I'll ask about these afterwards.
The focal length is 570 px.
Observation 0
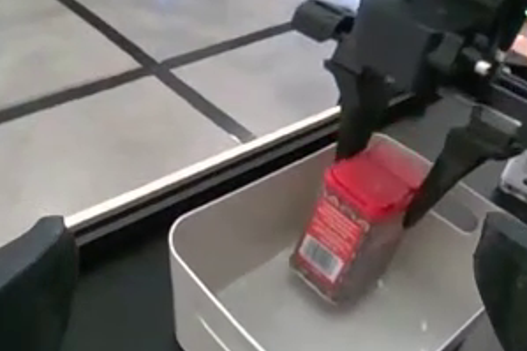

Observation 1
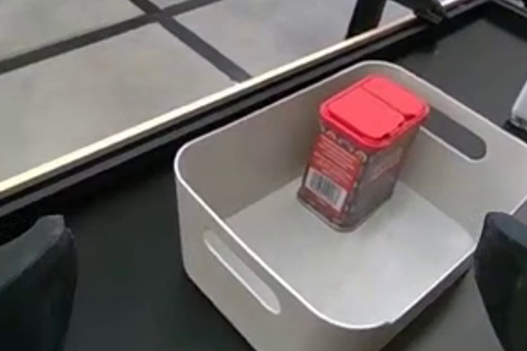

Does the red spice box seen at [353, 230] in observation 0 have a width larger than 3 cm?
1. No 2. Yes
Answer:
2. Yes
